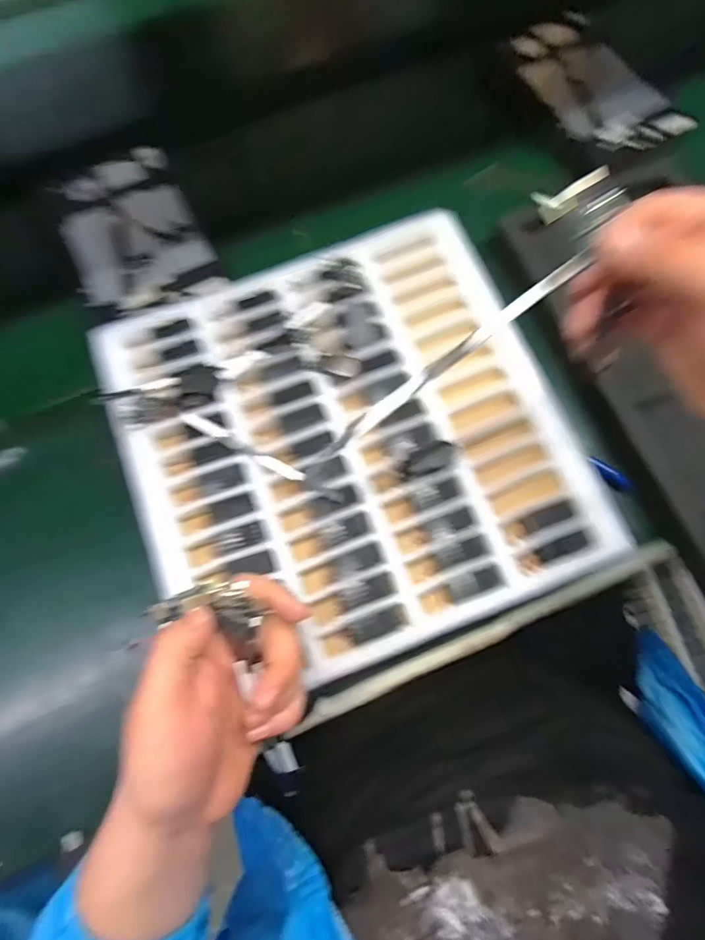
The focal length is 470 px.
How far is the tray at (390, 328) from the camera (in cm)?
39.4
